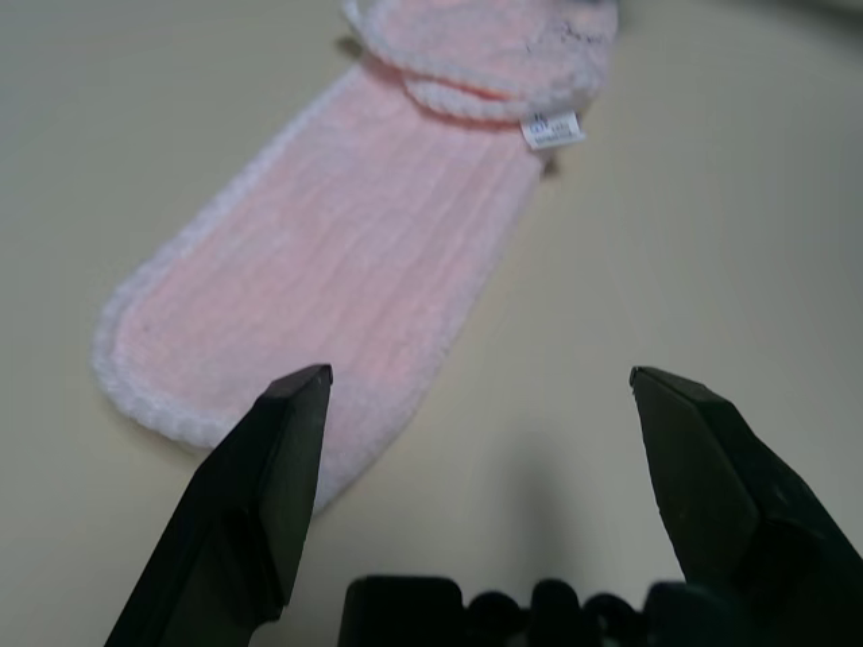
viewer distance to the small white tag:
25.6 cm
the small white tag real-world length:
2.9 cm
